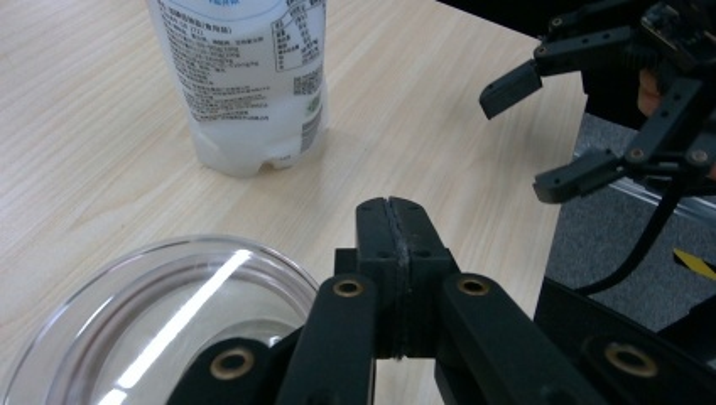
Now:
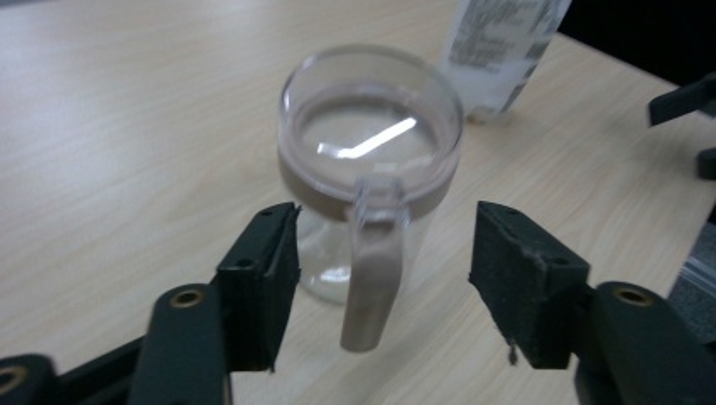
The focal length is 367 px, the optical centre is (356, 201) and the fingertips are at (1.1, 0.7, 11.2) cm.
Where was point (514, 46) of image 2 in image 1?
[269, 88]
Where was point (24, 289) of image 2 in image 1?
out of view
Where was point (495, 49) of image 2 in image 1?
[245, 96]
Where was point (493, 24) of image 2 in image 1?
[218, 72]
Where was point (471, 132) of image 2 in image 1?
[273, 187]
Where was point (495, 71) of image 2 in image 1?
[264, 118]
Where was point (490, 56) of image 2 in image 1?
[244, 104]
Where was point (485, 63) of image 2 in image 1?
[243, 113]
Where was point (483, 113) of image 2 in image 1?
[279, 161]
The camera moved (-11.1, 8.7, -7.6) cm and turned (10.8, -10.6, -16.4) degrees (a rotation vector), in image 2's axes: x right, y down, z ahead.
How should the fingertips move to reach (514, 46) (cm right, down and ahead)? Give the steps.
Match in image 1: (269, 88)
Lens distortion: small
With the camera's turn undone = (269, 88) rotated by (-10.8, 10.6, 16.4) degrees = (363, 152)
Disparity in x = 363 - 514 = -151 px
Pixels from centre = 363 - 356 = 7 px
Depth = (focal length * move right - pixels from centre * move ahead) / disparity = (367 * (-11.1) - 7 * (-7.6)) / (-151) = (-4073.7 - (-53.2)) / (-151) = -4020.5 / (-151) = 26.6 cm
Right of the camera ≈ 11.6 cm
Down from the camera ≈ -11.4 cm
Offset = (right, down, depth) - fingertips = (11.6, -11.4, 26.6) - (1.1, 0.7, 11.2) = (10.5, -12.1, 15.4) cm
Between the fingers? no
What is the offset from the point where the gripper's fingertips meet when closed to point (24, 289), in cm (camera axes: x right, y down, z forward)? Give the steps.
Match in image 1: out of view, so can't triangulate
Depth ≈ 18.5 cm
Right of the camera ≈ -16.9 cm
Down from the camera ≈ 4.5 cm
Offset = (right, down, depth) - fingertips = (-16.9, 4.5, 18.5) - (1.1, 0.7, 11.2) = (-18.0, 3.8, 7.3) cm
Between the fingers? no
